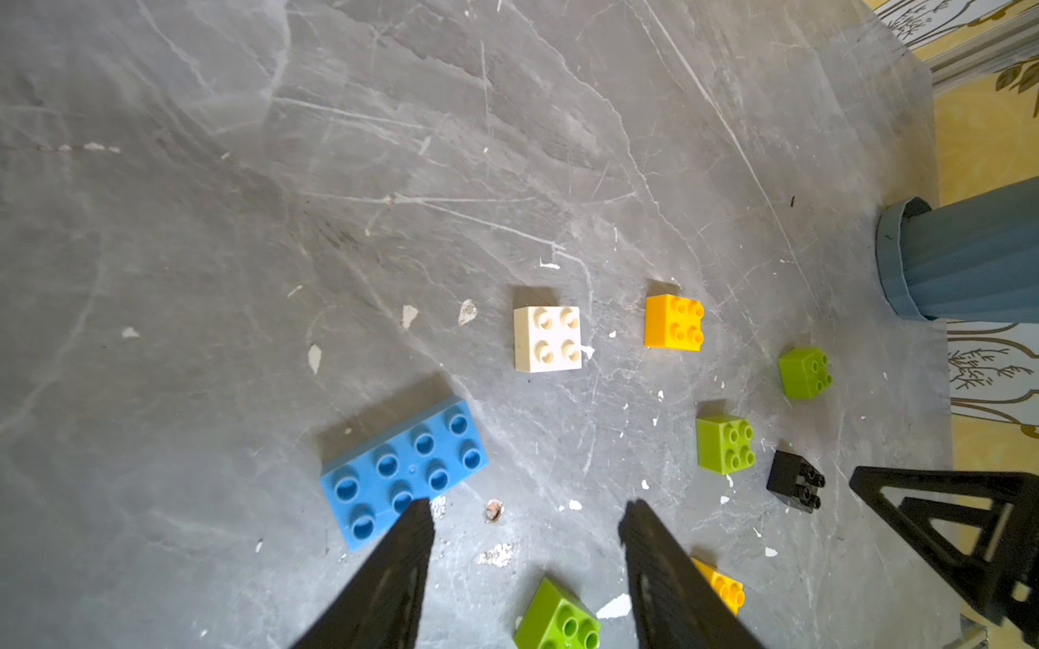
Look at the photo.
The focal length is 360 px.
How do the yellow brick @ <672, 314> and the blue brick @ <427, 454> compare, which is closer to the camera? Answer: The blue brick
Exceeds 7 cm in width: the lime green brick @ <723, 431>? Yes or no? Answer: No
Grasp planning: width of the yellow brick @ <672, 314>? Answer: 3.5 cm
